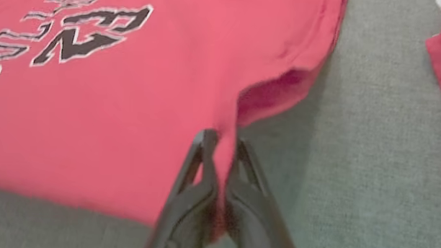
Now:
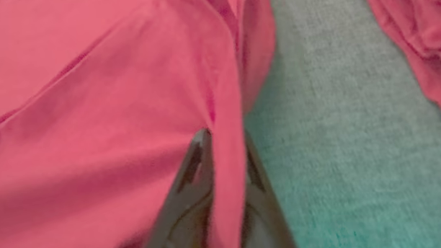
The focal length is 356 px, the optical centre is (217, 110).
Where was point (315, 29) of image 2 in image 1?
[401, 145]
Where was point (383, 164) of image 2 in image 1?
out of view
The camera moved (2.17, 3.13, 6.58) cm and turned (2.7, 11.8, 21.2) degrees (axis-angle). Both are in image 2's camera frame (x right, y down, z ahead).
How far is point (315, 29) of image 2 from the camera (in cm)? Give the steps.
In image 1: (401, 145)
Lens distortion: small
Corrected for the turn = (401, 145) rotated by (-2.7, -11.8, -21.2) degrees = (321, 107)
Parallax in y = 107 − 29 = 78 px
Pixels from centre = 107 − 110 = -3 px
Depth = (focal length × move down − pixels from centre × move ahead) ÷ parallax = (356 × 3.13 − (-3) × 6.58) ÷ 78 = (1114.28 − (-19.74)) ÷ 78 = 1134.02 ÷ 78 = 14.5 cm
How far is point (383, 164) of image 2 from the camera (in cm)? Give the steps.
In image 1: out of view, so can't triangulate
Estimated depth ≈ 11.1 cm
